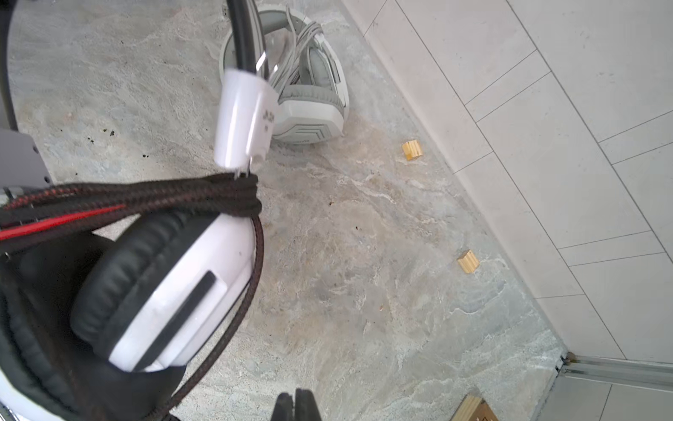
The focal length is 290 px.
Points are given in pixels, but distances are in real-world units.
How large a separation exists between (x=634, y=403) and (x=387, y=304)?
48.5 centimetres

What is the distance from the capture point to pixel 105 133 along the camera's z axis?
0.344 m

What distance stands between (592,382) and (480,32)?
66.3 centimetres

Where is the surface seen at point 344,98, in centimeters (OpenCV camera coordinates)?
(0.8, -15.5, 46.1)

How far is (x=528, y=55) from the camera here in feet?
1.693

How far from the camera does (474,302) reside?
1.864ft

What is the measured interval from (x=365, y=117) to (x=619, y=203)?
0.416 metres

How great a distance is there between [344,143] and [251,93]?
417mm

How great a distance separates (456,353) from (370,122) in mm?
419

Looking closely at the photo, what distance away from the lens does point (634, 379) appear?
587 millimetres

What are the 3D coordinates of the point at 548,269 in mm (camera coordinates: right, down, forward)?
(418, 117, 636)

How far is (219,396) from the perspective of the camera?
31.6 centimetres

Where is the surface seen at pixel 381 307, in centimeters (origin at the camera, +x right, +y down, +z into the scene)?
(7.0, 14.9, 46.7)

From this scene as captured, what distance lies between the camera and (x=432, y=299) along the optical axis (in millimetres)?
521

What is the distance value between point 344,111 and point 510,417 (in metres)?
0.572

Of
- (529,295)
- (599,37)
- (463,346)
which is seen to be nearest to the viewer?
(599,37)

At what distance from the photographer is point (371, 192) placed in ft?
1.732

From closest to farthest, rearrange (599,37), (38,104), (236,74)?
(236,74)
(38,104)
(599,37)

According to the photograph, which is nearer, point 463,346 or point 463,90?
point 463,346

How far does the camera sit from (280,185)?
1.458 ft

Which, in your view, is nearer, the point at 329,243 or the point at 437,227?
the point at 329,243

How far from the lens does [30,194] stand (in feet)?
0.407

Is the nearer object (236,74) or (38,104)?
(236,74)
